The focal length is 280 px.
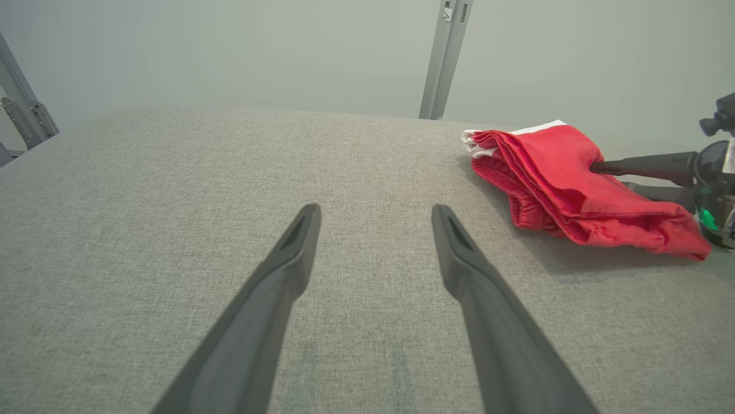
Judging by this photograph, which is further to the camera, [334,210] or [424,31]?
[424,31]

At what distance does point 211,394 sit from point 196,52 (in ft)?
2.544

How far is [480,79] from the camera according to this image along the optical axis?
2.267 feet

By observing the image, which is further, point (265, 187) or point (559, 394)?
point (265, 187)

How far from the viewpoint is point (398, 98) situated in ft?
2.306

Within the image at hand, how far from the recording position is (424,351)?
0.157 meters

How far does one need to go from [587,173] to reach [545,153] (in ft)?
0.118

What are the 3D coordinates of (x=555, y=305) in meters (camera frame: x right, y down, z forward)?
(0.126, 0.072, 0.183)

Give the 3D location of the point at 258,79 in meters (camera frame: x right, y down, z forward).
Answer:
(-0.261, -0.284, 0.668)

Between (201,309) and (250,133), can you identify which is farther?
(250,133)

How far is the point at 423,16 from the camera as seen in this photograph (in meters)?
0.595

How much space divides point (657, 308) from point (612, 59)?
0.741 m

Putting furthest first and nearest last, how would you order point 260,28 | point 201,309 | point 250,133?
point 260,28 → point 250,133 → point 201,309

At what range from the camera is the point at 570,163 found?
22.4 cm

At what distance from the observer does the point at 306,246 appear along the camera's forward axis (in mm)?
86

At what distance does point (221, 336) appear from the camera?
57 millimetres

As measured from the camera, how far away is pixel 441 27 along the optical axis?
611 millimetres

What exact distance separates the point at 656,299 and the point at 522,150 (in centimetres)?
14.4

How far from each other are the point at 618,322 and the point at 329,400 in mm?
191

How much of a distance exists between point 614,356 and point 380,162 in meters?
0.232

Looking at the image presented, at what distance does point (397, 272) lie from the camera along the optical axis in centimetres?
19.2

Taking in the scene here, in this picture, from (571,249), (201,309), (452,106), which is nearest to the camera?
(201,309)

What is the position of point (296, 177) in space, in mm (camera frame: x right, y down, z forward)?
(-67, -19, 262)
